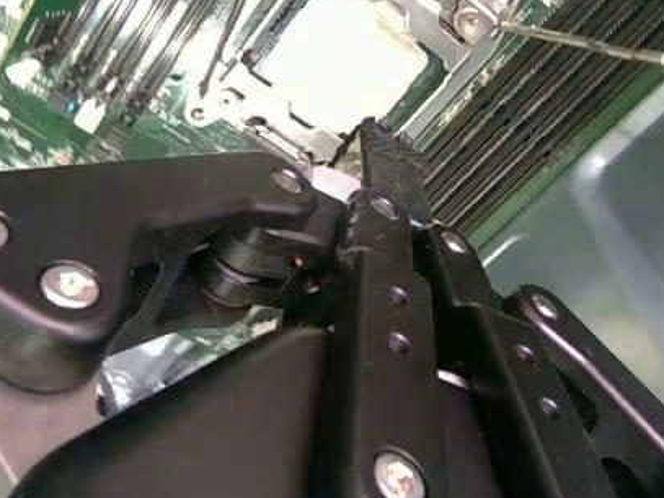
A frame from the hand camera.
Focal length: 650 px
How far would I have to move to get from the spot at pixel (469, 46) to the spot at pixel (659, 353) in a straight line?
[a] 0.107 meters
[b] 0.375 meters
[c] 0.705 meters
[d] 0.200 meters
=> a
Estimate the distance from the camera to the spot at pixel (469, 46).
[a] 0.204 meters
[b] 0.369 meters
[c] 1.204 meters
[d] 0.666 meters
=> a
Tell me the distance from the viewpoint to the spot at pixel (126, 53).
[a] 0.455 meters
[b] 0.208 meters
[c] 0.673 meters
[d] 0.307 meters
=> b
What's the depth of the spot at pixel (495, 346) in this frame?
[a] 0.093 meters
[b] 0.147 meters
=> a
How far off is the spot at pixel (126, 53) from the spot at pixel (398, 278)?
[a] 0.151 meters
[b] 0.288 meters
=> a
